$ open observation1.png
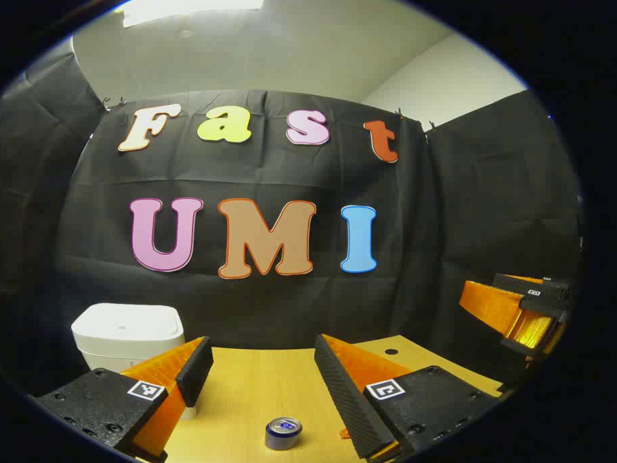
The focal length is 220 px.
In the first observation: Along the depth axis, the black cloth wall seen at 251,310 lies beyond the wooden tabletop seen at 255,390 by 25.6 cm.
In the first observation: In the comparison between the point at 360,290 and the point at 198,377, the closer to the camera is the point at 198,377.
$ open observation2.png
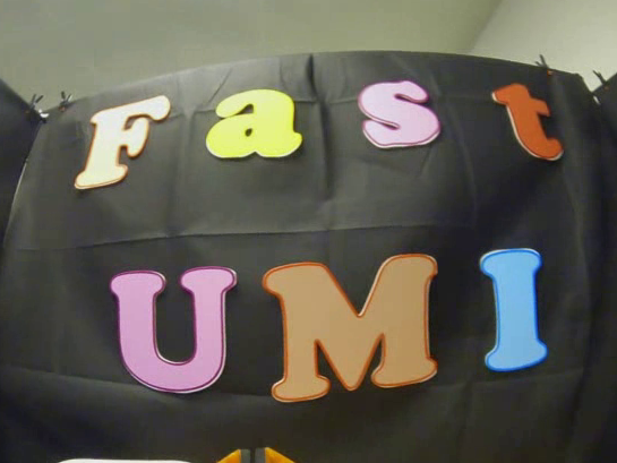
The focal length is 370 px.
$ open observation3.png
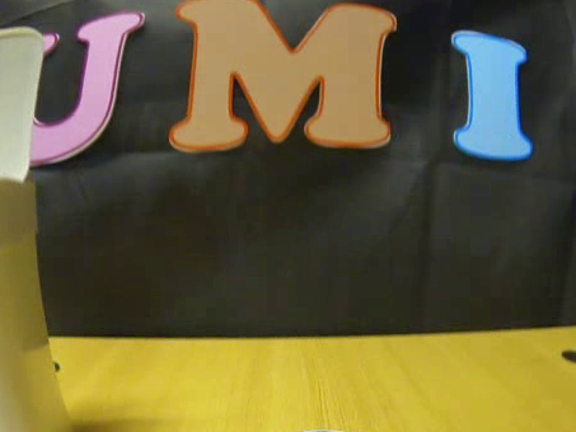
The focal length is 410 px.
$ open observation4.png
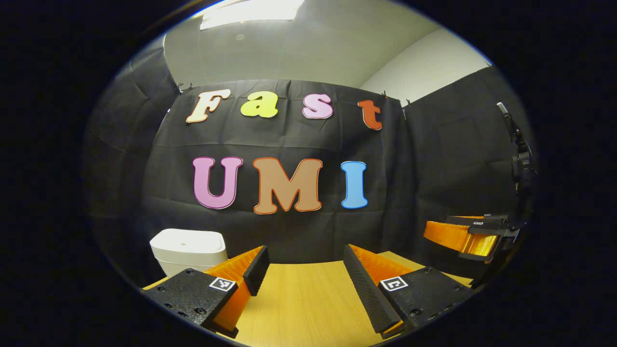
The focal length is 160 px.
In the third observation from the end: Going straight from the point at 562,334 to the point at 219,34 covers 221.4 cm.
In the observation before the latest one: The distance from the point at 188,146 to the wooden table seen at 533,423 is 60.6 cm.
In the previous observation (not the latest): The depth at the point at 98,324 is 60.1 cm.
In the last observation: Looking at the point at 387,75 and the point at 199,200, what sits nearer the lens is the point at 199,200.
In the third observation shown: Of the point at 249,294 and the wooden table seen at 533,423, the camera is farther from the point at 249,294.
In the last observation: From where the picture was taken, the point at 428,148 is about 64.9 cm away.
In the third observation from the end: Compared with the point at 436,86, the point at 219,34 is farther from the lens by 100.8 cm.
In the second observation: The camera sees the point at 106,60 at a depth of 166.8 cm.
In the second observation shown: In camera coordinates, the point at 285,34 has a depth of 185.8 cm.
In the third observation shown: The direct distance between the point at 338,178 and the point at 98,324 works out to 47.0 cm.
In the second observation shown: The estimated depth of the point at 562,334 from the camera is 57.2 cm.
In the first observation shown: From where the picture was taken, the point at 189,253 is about 61.7 cm away.
